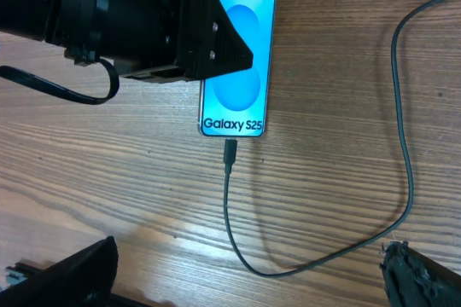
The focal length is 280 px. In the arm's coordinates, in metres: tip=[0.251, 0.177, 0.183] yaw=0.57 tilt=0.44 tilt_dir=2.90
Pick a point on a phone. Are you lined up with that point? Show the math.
Phone: pixel (233, 92)
Going straight down, the gripper lands at: (311, 166)
Error right in the picture ≈ -0.079 m
Error up in the picture ≈ 0.075 m
Picture right, in the arm's axes = (cos(yaw), sin(yaw)) = (cos(0.57), sin(0.57)) = (0.842, 0.540)
Picture up, in the arm's axes = (-sin(yaw), cos(yaw)) = (-0.540, 0.842)
Move = error right × picture right + error up × picture up = -0.079 × (0.842, 0.540) + 0.075 × (-0.540, 0.842) = (-0.107, 0.020) m
Target = tip + move = (0.251, 0.177) + (-0.107, 0.020) = (0.144, 0.197) m
Length of the move = √((-0.107)² + 0.020²) = 0.109 m
Lined up (within 0.02 m)? 0.109 ≥ 0.02, so no
